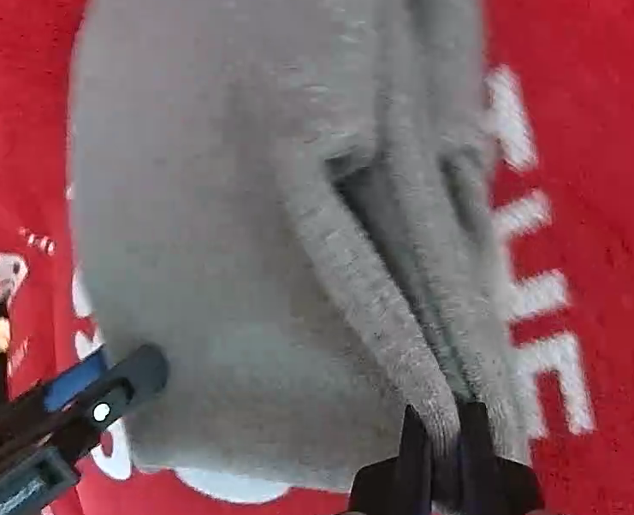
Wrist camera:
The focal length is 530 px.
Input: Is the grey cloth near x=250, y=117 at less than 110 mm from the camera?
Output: nope
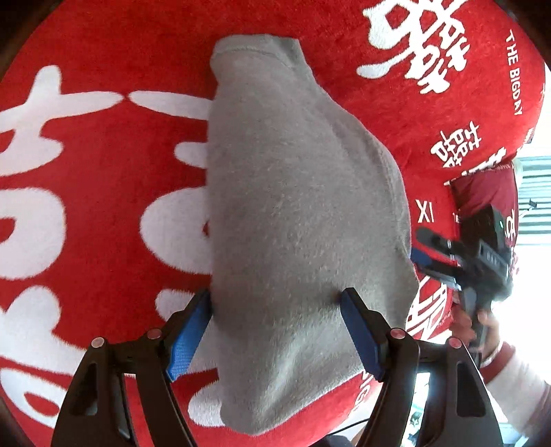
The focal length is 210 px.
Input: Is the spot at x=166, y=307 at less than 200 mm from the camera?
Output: yep
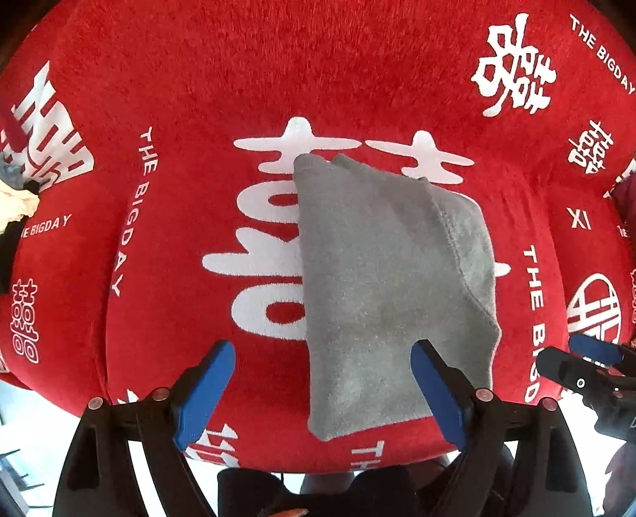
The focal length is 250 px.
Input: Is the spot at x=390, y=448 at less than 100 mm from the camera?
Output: nope
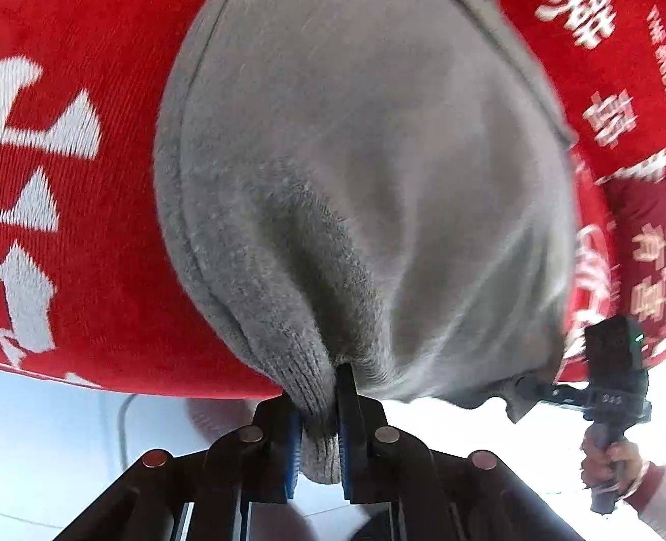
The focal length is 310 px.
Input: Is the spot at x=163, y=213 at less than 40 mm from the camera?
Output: nope
